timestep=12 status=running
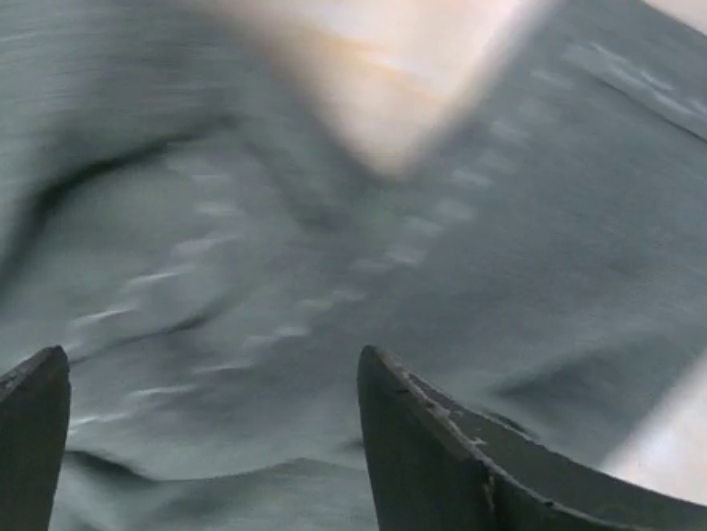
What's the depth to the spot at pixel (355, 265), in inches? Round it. roughly 10 inches
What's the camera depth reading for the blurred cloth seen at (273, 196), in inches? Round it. roughly 10 inches
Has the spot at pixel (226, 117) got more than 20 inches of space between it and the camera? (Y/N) N
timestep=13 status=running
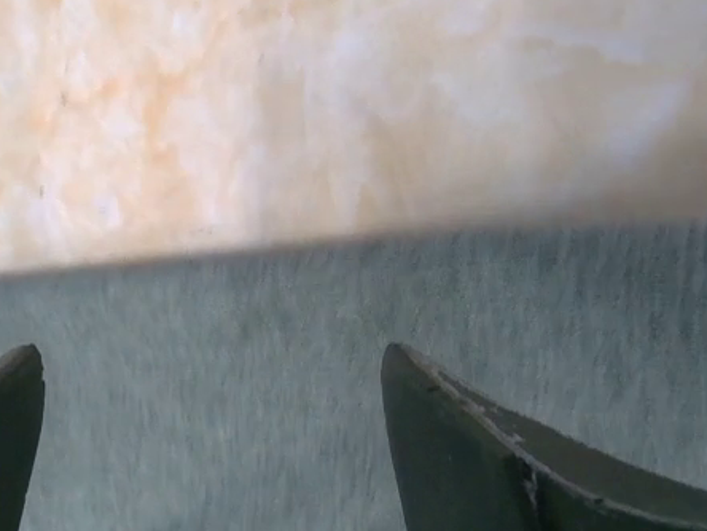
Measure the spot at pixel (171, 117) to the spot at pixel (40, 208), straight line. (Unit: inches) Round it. roughly 4 inches
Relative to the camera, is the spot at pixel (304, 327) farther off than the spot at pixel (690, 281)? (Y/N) Y
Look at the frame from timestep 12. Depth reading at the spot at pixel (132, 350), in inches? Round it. roughly 11 inches
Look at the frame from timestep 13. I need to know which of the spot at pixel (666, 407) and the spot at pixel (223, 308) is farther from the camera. the spot at pixel (223, 308)
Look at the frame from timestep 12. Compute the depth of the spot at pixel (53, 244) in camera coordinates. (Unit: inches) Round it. roughly 10 inches
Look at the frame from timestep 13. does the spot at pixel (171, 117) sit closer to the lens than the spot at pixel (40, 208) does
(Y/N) Y
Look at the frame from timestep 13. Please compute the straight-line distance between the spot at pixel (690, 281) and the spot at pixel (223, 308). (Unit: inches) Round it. roughly 6 inches
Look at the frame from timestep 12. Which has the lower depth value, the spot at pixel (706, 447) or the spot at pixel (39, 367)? the spot at pixel (39, 367)
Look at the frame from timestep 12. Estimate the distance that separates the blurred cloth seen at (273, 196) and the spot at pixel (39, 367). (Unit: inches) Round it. roughly 6 inches
